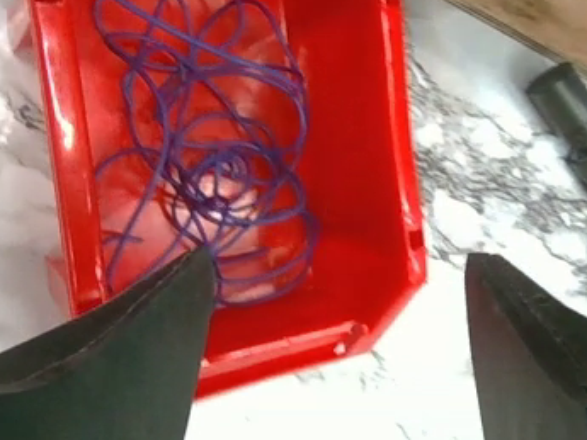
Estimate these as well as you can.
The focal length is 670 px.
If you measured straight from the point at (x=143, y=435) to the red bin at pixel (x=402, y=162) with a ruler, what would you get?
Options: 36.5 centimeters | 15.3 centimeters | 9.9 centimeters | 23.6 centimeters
15.3 centimeters
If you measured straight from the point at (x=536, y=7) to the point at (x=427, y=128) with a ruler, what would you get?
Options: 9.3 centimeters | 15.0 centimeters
9.3 centimeters
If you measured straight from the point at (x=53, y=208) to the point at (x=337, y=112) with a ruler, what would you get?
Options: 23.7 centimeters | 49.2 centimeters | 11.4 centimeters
11.4 centimeters
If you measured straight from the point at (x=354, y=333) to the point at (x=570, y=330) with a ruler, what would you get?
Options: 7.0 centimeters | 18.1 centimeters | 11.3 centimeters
18.1 centimeters
